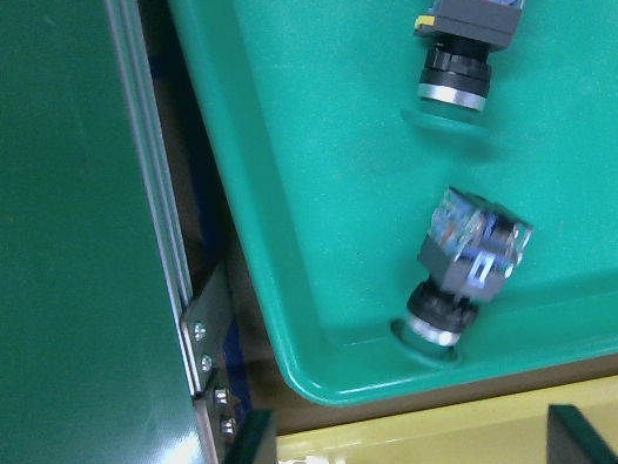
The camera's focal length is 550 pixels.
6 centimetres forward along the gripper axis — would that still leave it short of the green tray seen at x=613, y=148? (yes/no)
yes

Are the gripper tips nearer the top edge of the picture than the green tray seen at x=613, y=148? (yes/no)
no

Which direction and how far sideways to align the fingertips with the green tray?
right 10.3 centimetres

